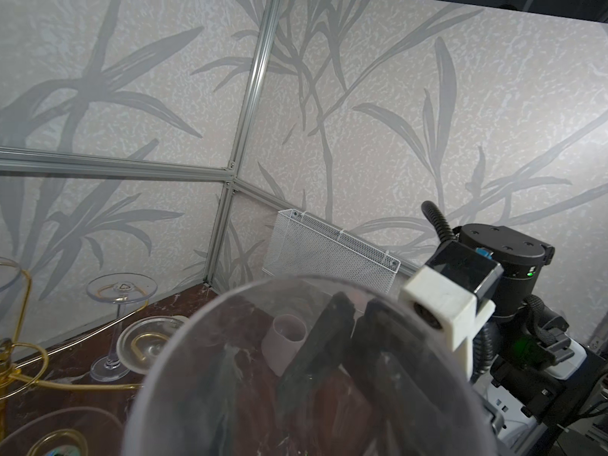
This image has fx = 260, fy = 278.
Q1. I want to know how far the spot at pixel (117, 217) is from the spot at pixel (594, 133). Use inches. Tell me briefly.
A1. roughly 41.6 inches

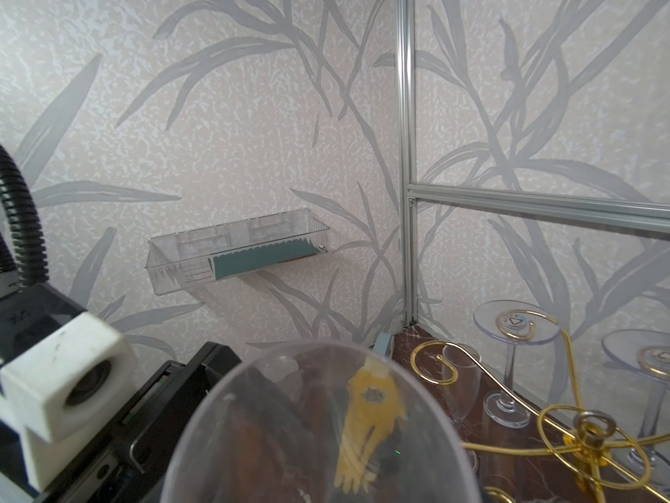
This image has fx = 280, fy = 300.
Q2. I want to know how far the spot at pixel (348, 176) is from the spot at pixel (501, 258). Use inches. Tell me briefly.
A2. roughly 15.5 inches

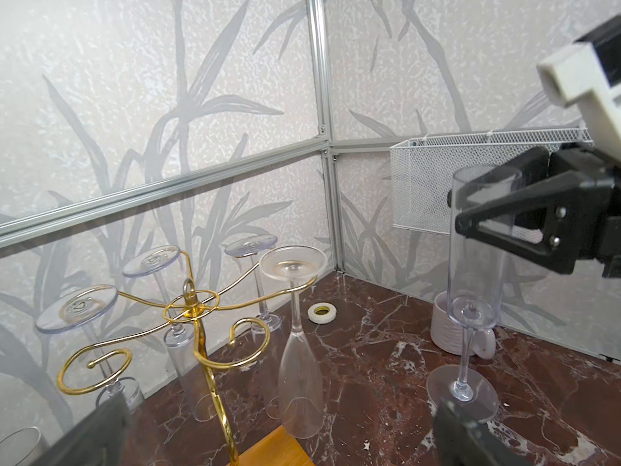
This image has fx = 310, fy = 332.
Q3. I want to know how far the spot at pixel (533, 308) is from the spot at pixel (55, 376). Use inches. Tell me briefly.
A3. roughly 39.0 inches

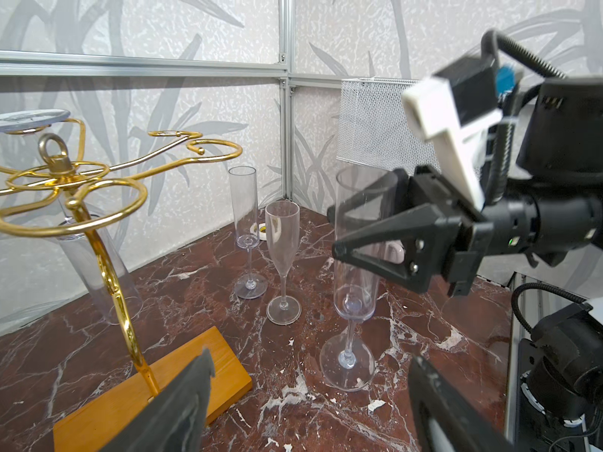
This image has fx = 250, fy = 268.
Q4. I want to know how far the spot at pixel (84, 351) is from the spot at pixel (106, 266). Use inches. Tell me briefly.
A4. roughly 11.1 inches

